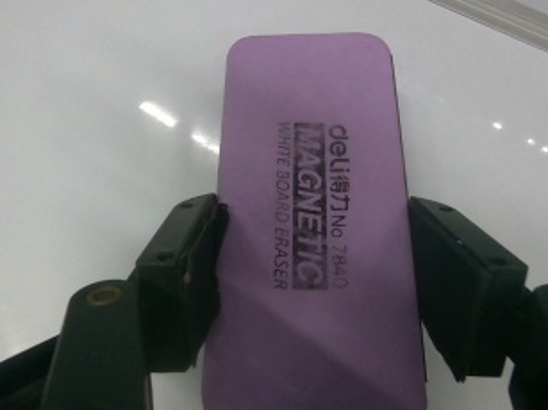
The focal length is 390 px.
Between point (216, 59) and point (522, 373), the one more in the foreground is point (522, 373).
Point (350, 252) sits 8.4 cm from the camera.
The estimated distance from point (88, 109) to point (309, 136) is 9.4 cm.
Of the two, point (88, 109) and point (309, 136), the farther is point (88, 109).
Looking through the camera, point (336, 77) is about 10.0 cm away.
Point (86, 18) appears at a camera distance of 15.8 cm.
